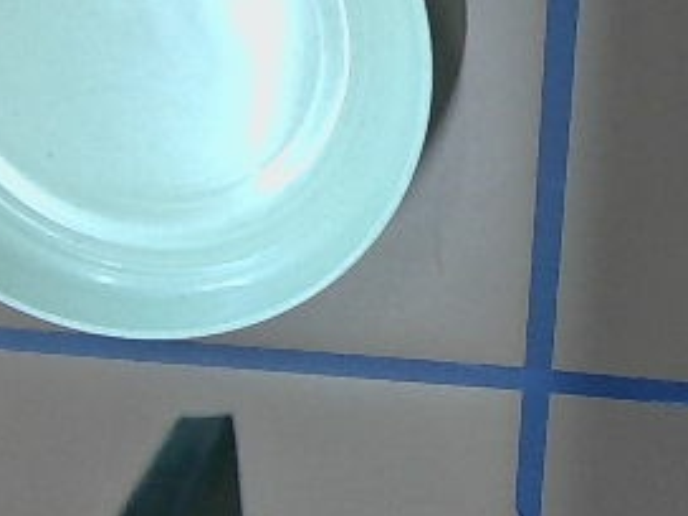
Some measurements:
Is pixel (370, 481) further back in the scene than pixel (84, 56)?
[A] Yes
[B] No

[A]

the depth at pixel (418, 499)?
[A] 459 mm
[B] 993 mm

[A]

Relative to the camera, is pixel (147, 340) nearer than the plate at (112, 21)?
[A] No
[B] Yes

[A]

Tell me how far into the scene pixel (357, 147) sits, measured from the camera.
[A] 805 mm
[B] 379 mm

[B]

